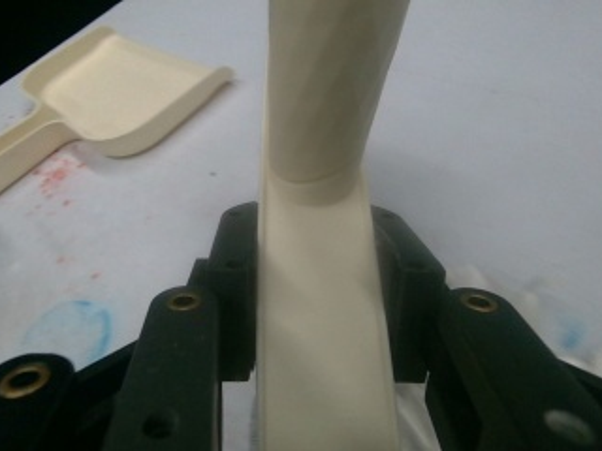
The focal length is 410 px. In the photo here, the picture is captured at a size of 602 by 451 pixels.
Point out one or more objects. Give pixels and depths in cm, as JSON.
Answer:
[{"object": "cream brush handle", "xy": [318, 282], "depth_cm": 8.7}]

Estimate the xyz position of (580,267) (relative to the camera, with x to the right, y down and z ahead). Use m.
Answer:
(0.106, 0.016, 0.162)

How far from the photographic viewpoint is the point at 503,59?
0.801 ft

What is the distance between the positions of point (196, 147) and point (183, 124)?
0.093ft

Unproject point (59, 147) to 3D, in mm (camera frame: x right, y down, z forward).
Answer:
(-173, -56, 280)

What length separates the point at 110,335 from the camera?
0.182 metres

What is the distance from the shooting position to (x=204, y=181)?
231 mm

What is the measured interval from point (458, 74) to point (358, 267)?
19.9cm

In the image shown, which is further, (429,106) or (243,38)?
(243,38)

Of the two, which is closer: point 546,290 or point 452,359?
point 452,359

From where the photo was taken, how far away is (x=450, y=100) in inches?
9.12

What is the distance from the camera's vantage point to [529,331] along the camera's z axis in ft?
0.218

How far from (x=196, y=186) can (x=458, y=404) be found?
190 millimetres

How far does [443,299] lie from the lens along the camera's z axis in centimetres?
7.5

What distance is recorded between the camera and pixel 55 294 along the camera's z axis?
20.3cm

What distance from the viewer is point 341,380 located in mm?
76

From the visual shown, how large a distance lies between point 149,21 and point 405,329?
1.319ft

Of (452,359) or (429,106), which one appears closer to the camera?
(452,359)
